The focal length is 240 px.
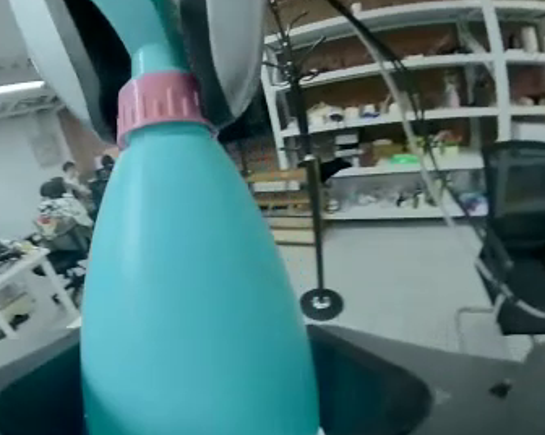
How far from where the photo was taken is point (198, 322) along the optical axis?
59 millimetres

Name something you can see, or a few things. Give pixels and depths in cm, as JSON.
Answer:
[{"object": "bottle", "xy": [197, 331], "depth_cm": 5.8}, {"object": "pink collar", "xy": [163, 98], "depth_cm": 7.0}]

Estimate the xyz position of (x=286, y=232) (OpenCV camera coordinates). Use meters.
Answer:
(0.150, 0.165, 2.689)

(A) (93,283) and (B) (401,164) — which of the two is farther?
(B) (401,164)

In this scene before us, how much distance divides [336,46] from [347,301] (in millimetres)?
2509

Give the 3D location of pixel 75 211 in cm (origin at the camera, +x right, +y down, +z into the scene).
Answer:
(-194.2, -4.5, 191.8)

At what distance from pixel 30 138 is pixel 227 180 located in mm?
5952

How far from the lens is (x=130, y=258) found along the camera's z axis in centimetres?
6.2

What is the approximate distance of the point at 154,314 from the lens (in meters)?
0.057

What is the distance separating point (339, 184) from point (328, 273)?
118.2 centimetres

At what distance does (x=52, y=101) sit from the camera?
3376mm

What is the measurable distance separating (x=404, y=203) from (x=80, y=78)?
302.4 cm

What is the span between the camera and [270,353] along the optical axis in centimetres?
6.6

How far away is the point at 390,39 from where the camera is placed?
2.267 meters

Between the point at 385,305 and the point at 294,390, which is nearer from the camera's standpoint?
the point at 294,390

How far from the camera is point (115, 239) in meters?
0.064

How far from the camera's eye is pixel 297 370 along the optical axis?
0.072 m

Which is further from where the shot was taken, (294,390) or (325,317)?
(325,317)
